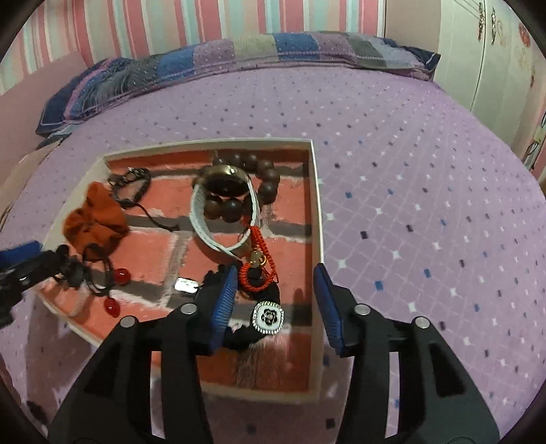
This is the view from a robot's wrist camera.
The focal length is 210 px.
Give the depth of pixel 142,123 relative to the camera.

The distance from the camera to pixel 142,123 is 40.5 cm.

Which one's further back, pixel 319,66 or pixel 386,325?

Seen from the camera, of pixel 319,66 and pixel 386,325 the further one is pixel 319,66.

Which one is less deep in the scene, pixel 213,312 or pixel 153,162?

Between pixel 153,162 and pixel 213,312, the nearer to the camera turns out to be pixel 213,312.

From the camera's point of view, is pixel 281,335 or pixel 186,316 farther away?

Of pixel 186,316 and pixel 281,335, the one with the larger depth is pixel 281,335.

